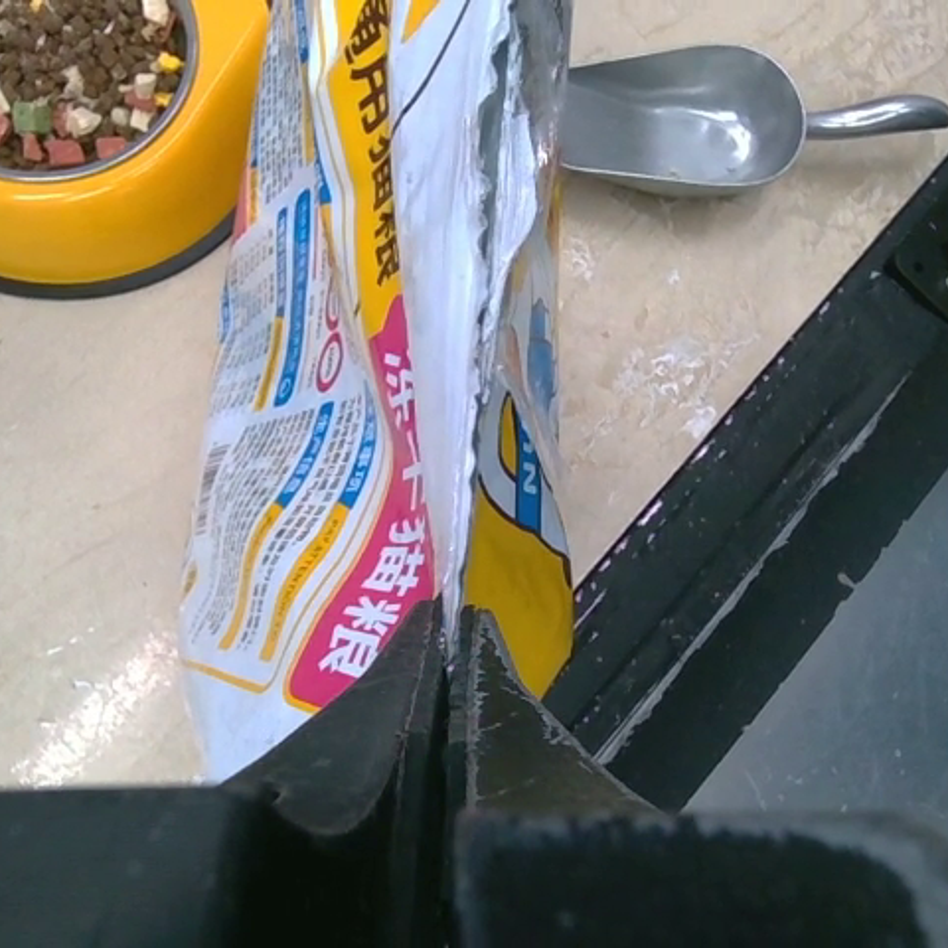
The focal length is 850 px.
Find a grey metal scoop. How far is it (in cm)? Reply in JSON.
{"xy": [688, 119], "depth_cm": 47.4}
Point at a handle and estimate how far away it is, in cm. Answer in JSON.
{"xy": [903, 113], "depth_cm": 45.9}
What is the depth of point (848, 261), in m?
0.486
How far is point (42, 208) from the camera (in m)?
0.373
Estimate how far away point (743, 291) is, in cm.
47.2
